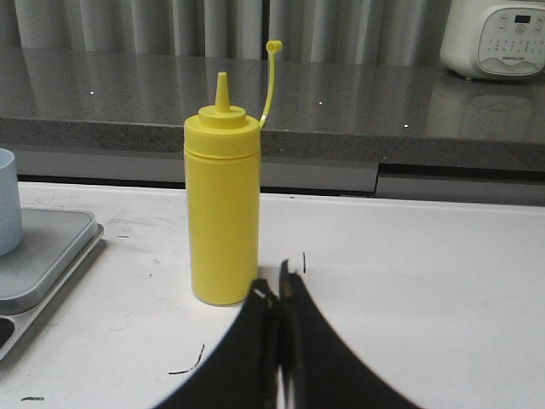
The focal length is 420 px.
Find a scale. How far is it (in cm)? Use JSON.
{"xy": [60, 238], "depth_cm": 41.1}
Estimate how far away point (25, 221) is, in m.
0.437
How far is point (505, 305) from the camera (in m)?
0.397
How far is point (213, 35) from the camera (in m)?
1.116
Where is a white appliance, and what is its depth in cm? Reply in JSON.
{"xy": [495, 37], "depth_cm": 83.7}
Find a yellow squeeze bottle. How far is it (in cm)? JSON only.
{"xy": [222, 146], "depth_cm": 31.6}
